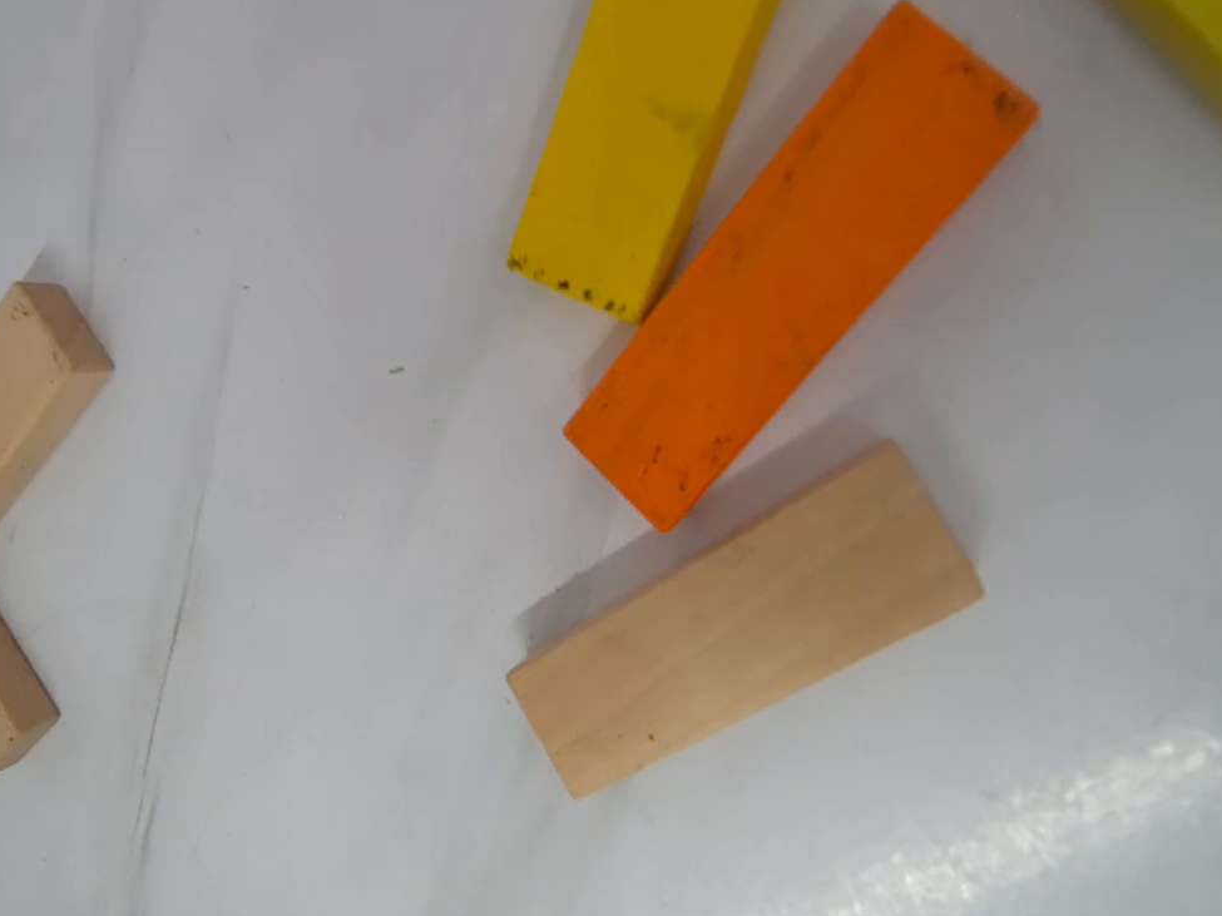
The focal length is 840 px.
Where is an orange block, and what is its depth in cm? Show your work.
Pixel: (916, 123)
Opposite edges: (730, 213), (853, 322)
Apparent size = sqrt((853 - 730)^2 + (322 - 213)^2) = 164 px
Actual size: about 2.8 cm
Depth = focal length * actual size / apparent size = 840 * 2.8 / 164 = 14.3 cm
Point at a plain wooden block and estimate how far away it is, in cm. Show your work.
Pixel: (849, 567)
Opposite edges: (544, 745), (939, 516)
Apparent size = sqrt((939 - 544)^2 + (745 - 516)^2) = 457 px
Actual size: about 8.8 cm
Depth = focal length * actual size / apparent size = 840 * 8.8 / 457 = 16.2 cm
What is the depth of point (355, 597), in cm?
21.2
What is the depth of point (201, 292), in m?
0.22
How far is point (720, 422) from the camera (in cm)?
15.8
